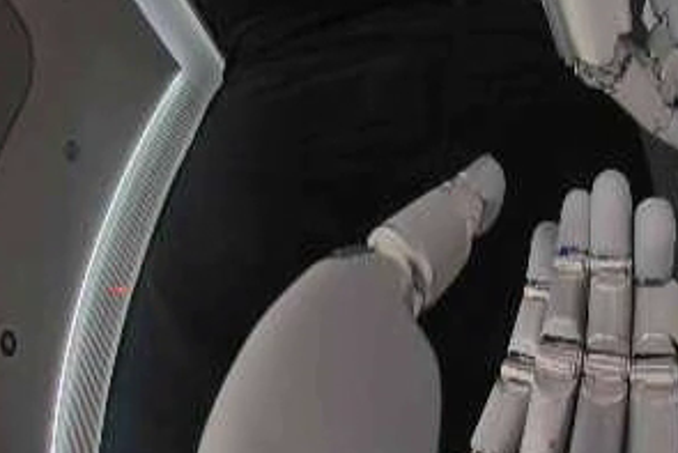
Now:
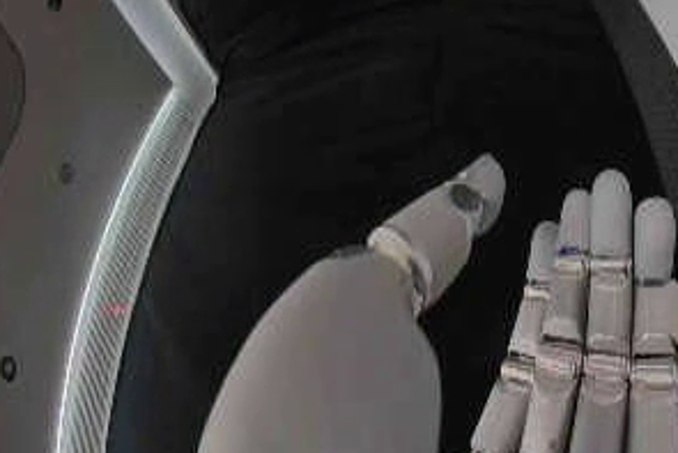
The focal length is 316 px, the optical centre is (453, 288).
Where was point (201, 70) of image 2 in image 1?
[208, 54]
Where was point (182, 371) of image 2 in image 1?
[181, 353]
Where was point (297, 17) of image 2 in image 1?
[305, 7]
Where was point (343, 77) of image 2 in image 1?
[349, 70]
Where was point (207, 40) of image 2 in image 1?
[215, 25]
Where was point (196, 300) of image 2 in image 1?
[197, 283]
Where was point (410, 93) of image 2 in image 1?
[414, 90]
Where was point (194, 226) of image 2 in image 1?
[196, 210]
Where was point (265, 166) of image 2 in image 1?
[269, 155]
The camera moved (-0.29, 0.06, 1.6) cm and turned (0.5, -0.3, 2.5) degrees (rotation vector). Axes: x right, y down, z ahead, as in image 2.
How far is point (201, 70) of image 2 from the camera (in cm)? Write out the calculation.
Match in image 1: (208, 54)
Lens distortion: too large to triangulate
Depth ≈ 108.9 cm
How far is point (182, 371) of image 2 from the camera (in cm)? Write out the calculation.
Match in image 1: (181, 353)
Lens distortion: too large to triangulate
Depth ≈ 68.4 cm
